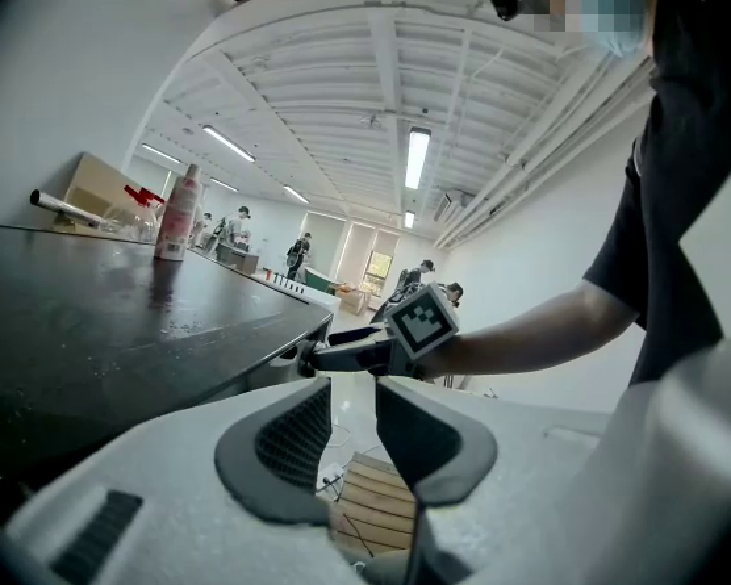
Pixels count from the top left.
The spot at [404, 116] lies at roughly 4.7 feet from the camera.
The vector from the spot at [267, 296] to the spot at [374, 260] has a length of 13.7 feet.
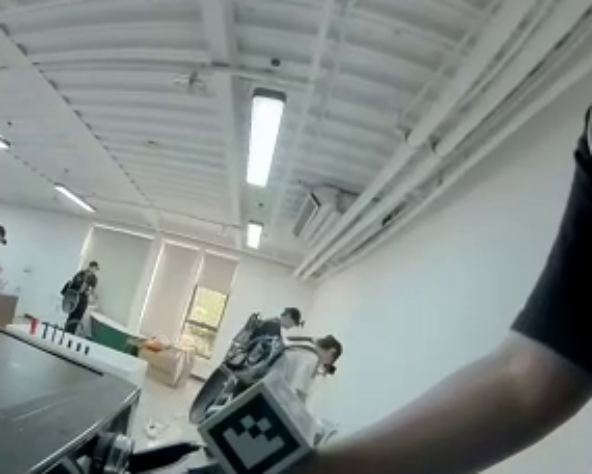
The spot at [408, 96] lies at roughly 7.1 feet from the camera.
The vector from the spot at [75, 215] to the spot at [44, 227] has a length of 1.9 feet.
